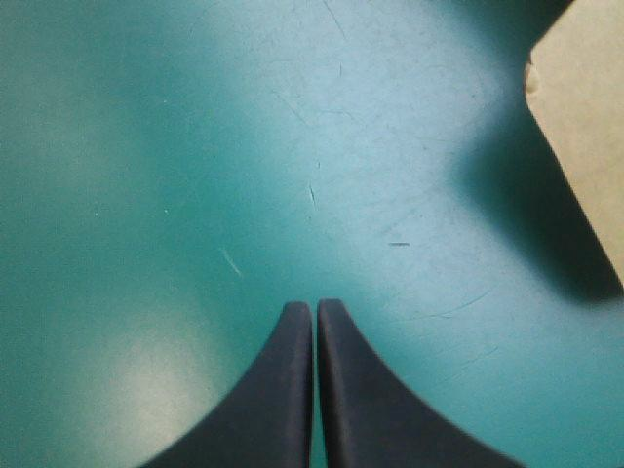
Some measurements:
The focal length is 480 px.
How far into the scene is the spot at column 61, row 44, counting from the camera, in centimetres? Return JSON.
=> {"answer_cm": 28.5}
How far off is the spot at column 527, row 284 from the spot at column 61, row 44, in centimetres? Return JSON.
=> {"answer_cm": 28.7}
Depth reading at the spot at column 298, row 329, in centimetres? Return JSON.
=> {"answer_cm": 10.0}
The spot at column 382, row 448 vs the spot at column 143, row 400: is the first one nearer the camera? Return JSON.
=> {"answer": true}
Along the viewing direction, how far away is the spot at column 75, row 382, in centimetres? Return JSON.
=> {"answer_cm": 24.5}
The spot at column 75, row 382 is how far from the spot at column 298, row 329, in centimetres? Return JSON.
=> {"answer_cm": 19.6}
